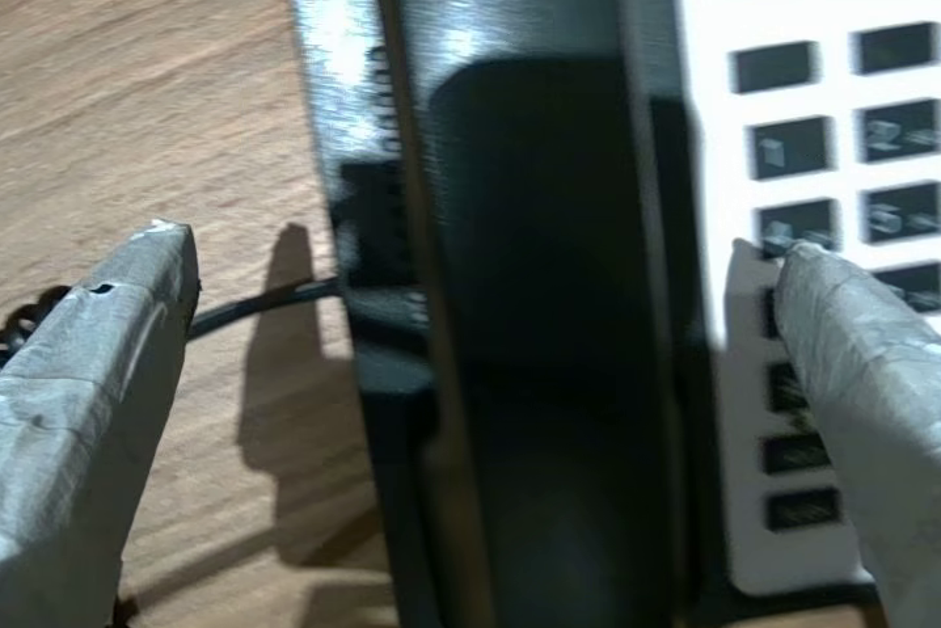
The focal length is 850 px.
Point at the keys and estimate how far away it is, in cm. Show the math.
Pixel: (891, 131)
Opposite edges: (863, 136), (938, 125)
Size in pixels = √((938 - 863)² + (136 - 125)²) = 76 px
True size ≈ 1.3 cm
Distance = focal length · true size / size in pixels = 850 · 1.3 / 76 = 14.5 cm
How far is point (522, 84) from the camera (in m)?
0.13
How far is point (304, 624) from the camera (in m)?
0.22
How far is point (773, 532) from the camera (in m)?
0.17
